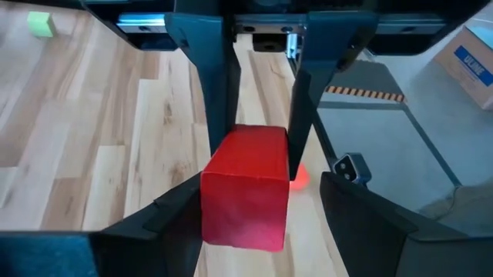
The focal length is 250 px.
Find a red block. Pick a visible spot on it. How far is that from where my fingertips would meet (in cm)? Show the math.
Where the fingertips would meet: pixel (271, 184), depth ≈ 11.0 cm
Red block: pixel (245, 173), depth ≈ 8.6 cm
Forward = object depth − fingertip depth = 8.6 − 11.0 = -2.4 cm
Right of the fingertips ≈ -1.1 cm
Down from the fingertips ≈ -0.8 cm
Total distance = √(forward² + right² + down²) = √((-2.4)² + (-1.1)² + (-0.8)²) = 2.8 cm
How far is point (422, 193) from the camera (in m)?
1.542
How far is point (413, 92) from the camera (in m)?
2.171
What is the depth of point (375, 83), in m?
2.113
